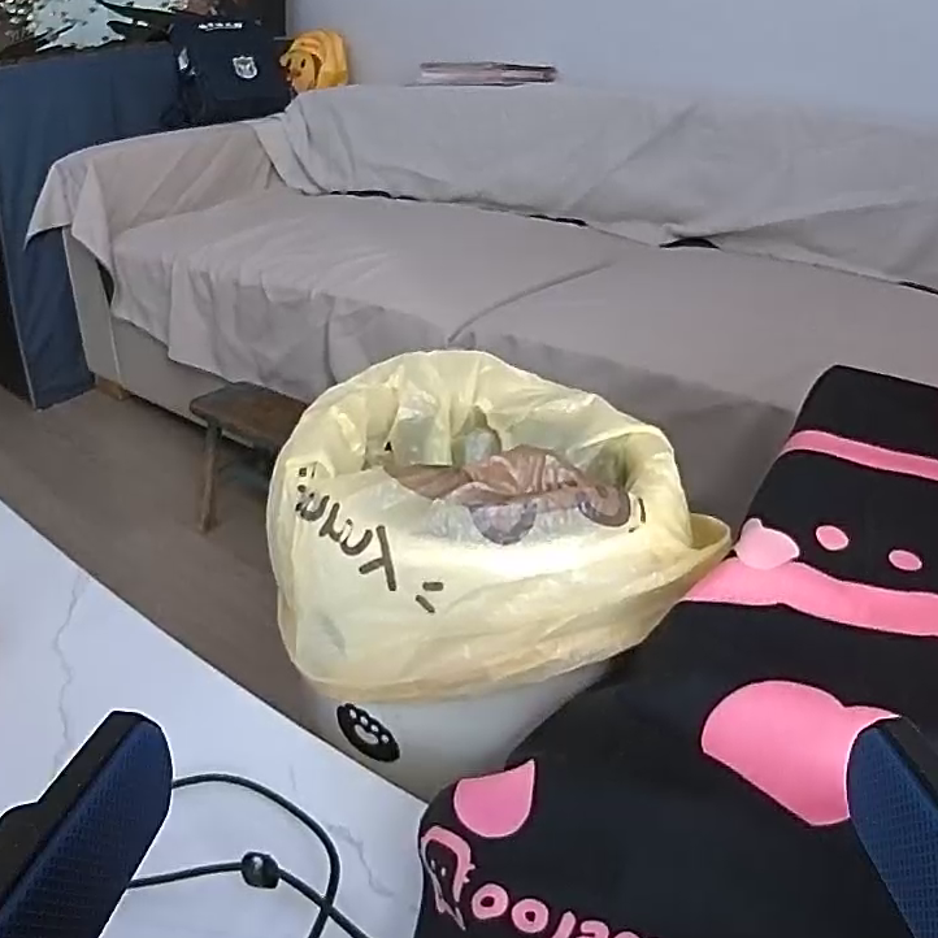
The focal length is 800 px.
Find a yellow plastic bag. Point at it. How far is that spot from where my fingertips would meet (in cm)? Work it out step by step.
Where the fingertips would meet: pixel (505, 692), depth ≈ 13.1 cm
Yellow plastic bag: pixel (467, 542), depth ≈ 38.1 cm
Ahead = object depth − fingertip depth = 38.1 − 13.1 = 25.0 cm
Right of the fingertips ≈ -1.9 cm
Down from the fingertips ≈ -0.7 cm
Straight-line distance = √(ahead² + right² + down²) = √(25.0² + (-1.9)² + (-0.7)²) = 25.1 cm
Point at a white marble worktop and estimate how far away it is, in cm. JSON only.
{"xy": [94, 634], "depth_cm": 49.6}
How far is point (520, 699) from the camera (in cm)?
41.6
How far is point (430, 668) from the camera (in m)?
0.396
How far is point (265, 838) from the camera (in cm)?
35.6
